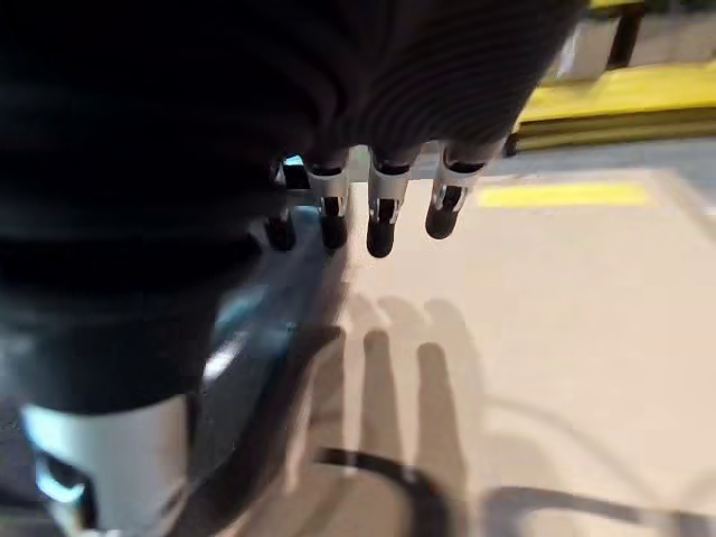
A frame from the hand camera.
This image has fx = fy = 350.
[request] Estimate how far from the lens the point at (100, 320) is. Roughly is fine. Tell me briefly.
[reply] That's 63mm.
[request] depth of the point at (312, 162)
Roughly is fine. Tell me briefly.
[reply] Around 111mm.
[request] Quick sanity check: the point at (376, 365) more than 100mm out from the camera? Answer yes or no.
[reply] yes
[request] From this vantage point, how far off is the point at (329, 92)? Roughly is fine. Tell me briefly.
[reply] I'd estimate 67mm.
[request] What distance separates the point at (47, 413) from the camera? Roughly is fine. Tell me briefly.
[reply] That's 82mm.
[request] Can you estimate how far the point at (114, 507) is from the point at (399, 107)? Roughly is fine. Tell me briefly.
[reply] About 120mm, straight-line.
